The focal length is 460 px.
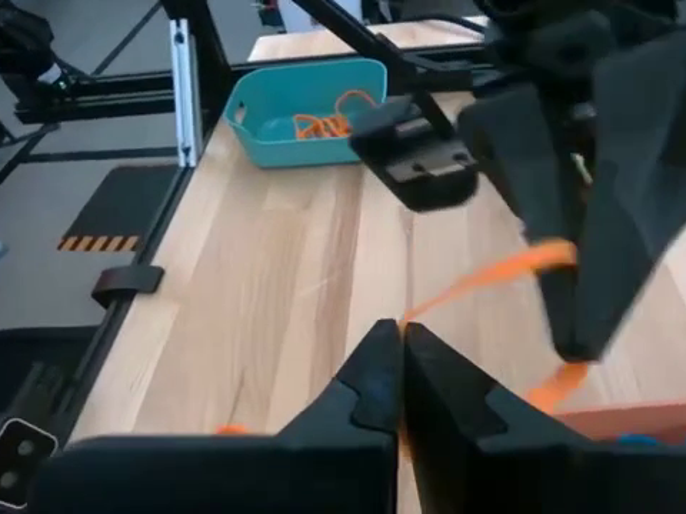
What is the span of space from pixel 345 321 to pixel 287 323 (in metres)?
0.04

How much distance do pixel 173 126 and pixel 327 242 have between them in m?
1.98

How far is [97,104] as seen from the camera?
59.2 centimetres

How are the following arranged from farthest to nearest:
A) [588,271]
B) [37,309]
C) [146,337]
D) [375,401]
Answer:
[37,309], [146,337], [588,271], [375,401]

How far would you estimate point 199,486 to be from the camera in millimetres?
36

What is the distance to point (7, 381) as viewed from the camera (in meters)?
0.58

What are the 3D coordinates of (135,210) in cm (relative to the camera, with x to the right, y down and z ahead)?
(-78.2, -17.5, 177.5)

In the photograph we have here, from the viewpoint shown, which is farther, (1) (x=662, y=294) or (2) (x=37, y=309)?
(2) (x=37, y=309)

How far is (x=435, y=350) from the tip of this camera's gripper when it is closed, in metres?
0.02

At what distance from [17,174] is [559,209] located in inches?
97.56

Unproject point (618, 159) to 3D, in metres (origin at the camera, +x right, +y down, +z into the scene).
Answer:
(0.071, -0.025, 0.117)

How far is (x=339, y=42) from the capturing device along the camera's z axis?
0.63m

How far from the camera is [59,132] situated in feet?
7.45

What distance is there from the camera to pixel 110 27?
2.90 m

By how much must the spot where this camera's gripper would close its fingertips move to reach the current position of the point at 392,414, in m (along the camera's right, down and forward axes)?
(-0.008, 0.003, -0.045)

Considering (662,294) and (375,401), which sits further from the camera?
(662,294)

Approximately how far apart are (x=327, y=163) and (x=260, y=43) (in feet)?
1.04

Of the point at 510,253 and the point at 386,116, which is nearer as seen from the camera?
the point at 386,116

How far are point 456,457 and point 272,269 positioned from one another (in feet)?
1.09

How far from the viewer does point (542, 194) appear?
5.13 inches

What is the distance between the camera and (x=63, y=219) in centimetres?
181.9

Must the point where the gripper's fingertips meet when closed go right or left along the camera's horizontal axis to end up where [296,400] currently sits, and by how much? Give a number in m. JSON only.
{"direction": "left", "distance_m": 0.046}

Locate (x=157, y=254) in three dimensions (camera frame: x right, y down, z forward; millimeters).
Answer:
(-165, -2, 422)

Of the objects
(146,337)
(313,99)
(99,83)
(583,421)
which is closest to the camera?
(583,421)

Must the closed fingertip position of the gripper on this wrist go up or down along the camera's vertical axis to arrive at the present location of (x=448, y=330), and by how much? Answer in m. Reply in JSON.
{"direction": "down", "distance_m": 0.033}

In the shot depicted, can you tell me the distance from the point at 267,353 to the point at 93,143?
219.4cm

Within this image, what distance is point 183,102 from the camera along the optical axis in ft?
1.63
